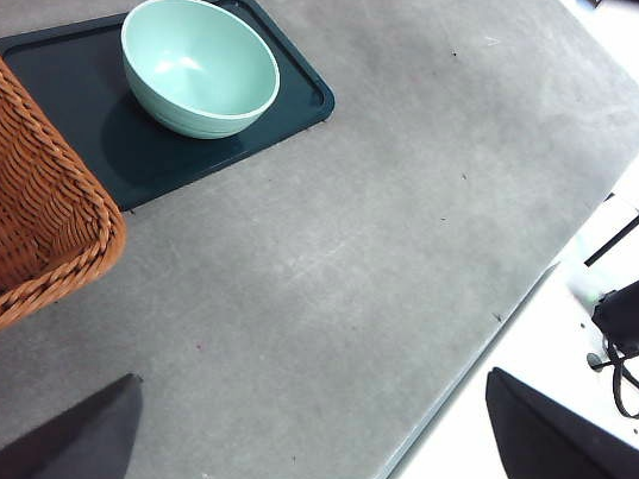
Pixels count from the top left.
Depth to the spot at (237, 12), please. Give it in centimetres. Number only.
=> 55.1
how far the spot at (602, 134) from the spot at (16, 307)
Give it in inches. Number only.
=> 29.7
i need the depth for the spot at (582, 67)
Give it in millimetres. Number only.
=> 840
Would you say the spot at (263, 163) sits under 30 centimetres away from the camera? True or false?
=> false
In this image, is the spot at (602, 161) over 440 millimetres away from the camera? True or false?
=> true
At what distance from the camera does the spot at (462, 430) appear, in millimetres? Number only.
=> 423
